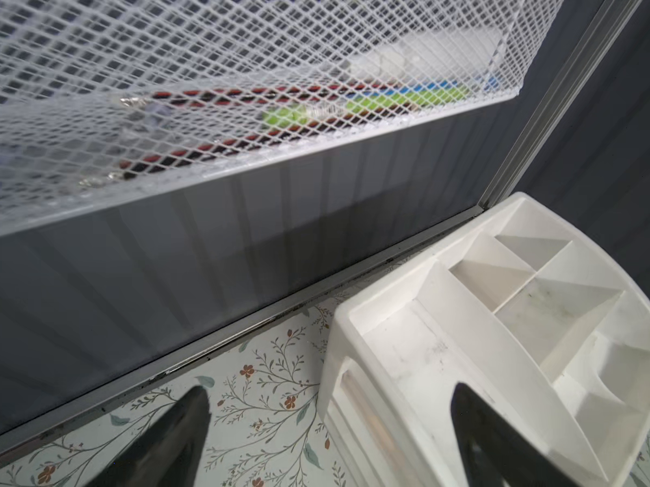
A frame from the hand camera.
1. Say how far the spot at pixel (491, 367) is from the spot at pixel (90, 414). I need it in inches.
18.6 inches.
2. For the spot at pixel (491, 367) and the spot at pixel (641, 170), which is farther from the camera?
The spot at pixel (641, 170).
3. What's the range from the camera to the spot at pixel (173, 339), in inches?
16.1 inches.
4. Distance, the spot at pixel (173, 339) to the spot at pixel (641, 170), in inches?
30.7 inches.
5. what is distance of the spot at pixel (132, 129) to the camera
I need it in inches.
4.7 inches.
6. Guess how far the spot at pixel (90, 414) is from the lens. I need it in inches.
14.1 inches.
7. What's the depth to the spot at pixel (7, 223), in inches?
3.9 inches.
